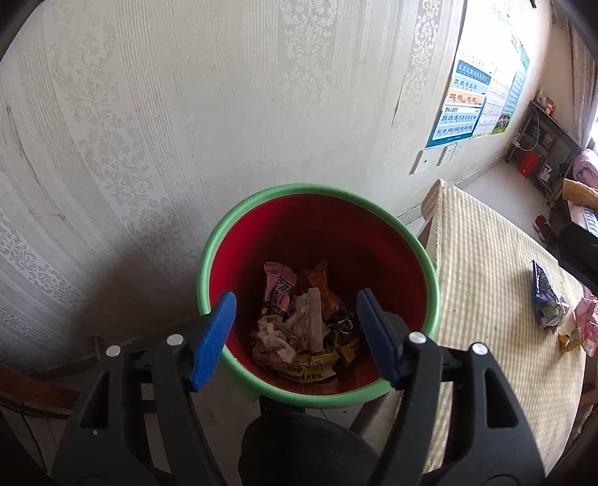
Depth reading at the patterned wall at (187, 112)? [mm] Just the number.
217
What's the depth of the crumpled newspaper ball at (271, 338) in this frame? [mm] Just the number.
295
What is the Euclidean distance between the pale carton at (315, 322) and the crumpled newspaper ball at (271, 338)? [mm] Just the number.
77
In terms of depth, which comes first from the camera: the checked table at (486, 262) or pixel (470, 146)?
checked table at (486, 262)
